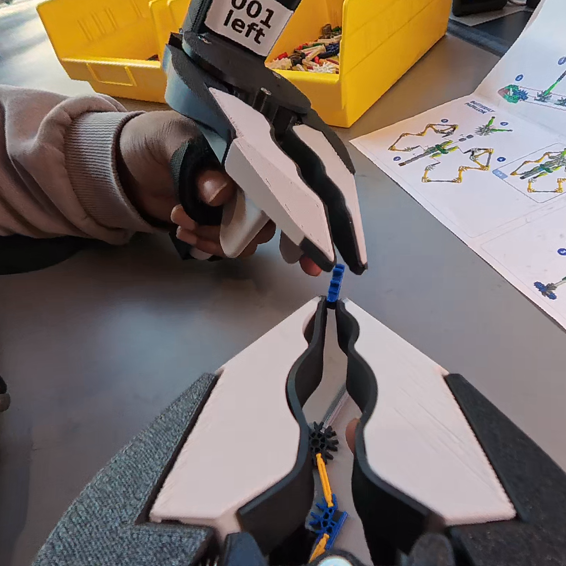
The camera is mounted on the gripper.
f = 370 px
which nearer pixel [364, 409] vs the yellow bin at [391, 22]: Pixel [364, 409].
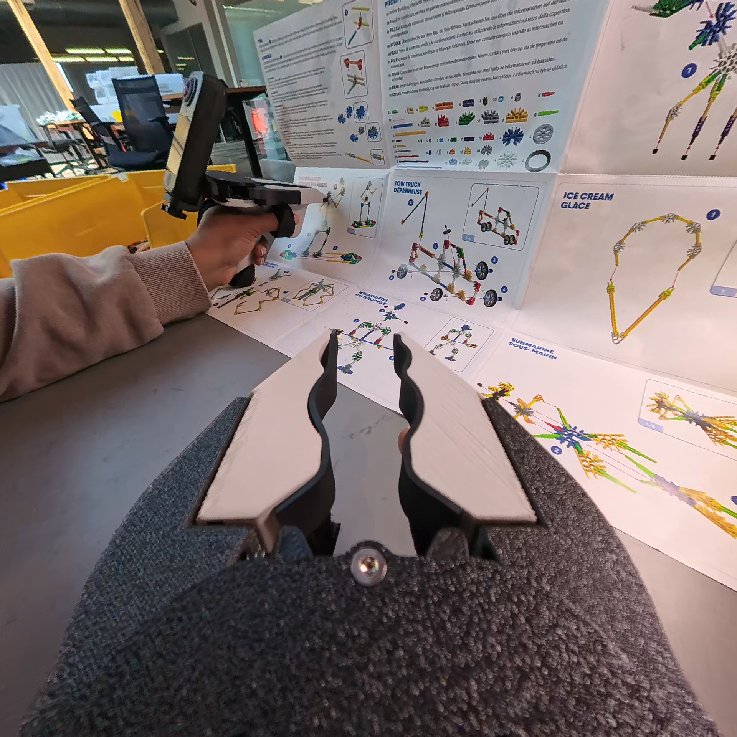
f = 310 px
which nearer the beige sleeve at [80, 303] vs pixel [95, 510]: Pixel [95, 510].
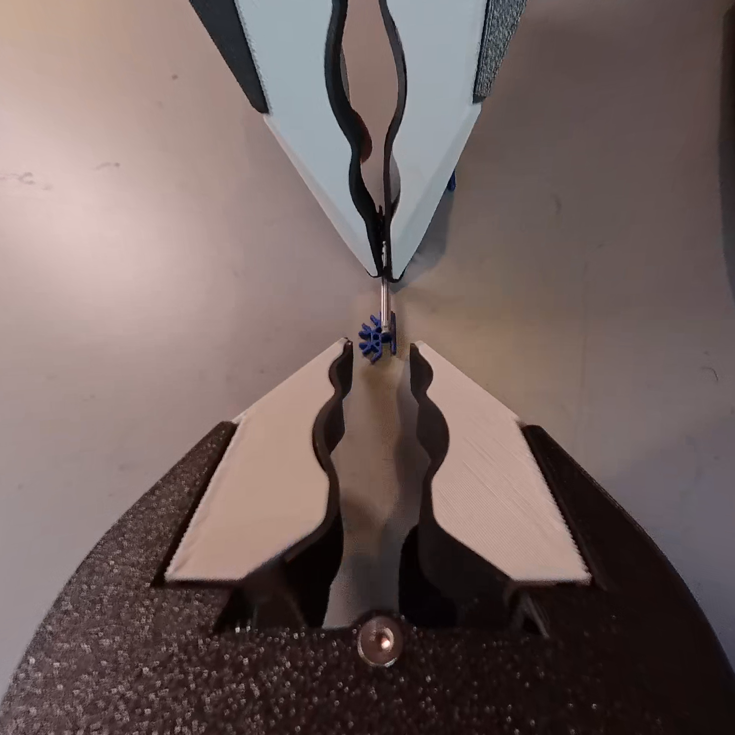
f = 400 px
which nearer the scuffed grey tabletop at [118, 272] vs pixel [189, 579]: Pixel [189, 579].
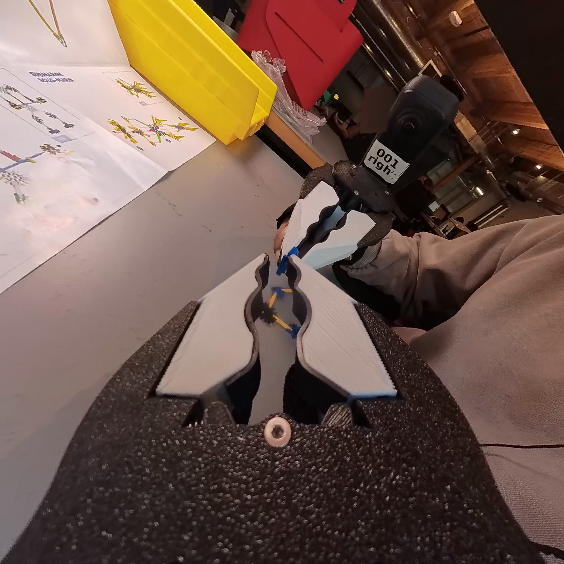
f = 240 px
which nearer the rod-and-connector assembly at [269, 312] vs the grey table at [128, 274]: The grey table.
